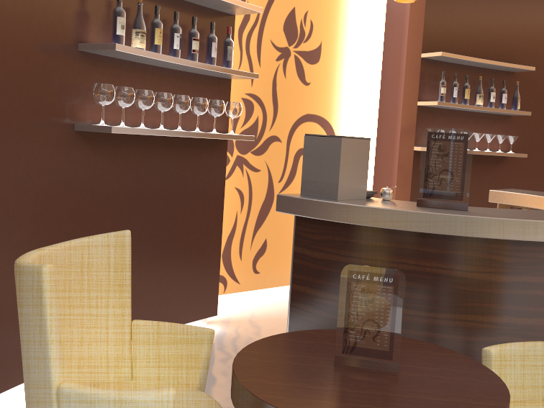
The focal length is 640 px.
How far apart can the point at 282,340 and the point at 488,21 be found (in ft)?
16.5

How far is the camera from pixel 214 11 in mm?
4270

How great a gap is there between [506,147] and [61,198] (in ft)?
15.7

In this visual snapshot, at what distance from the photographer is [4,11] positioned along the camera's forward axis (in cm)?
287

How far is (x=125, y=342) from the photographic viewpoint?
2.44 meters

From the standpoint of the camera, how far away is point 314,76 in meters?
6.06

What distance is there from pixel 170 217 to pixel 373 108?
3.24 metres

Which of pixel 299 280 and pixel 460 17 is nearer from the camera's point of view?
pixel 299 280

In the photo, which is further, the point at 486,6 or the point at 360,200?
the point at 486,6

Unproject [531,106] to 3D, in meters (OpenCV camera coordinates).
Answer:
(2.72, -1.02, 6.61)

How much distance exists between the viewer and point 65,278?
2.26 m

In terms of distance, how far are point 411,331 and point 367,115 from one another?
379cm

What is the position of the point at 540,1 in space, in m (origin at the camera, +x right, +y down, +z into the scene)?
(2.78, -2.10, 6.49)

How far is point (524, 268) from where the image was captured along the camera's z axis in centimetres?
307

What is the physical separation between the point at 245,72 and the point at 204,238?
1176mm

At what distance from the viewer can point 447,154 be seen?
3244mm

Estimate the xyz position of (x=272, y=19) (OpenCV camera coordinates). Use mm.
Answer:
(3, -1653, 5642)

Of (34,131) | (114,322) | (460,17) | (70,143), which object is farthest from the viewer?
(460,17)

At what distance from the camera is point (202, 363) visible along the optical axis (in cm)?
239

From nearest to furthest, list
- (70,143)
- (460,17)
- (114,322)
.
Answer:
(114,322), (70,143), (460,17)

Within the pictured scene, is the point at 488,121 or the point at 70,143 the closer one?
the point at 70,143

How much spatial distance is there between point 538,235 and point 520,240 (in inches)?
3.4

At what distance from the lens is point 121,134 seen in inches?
146
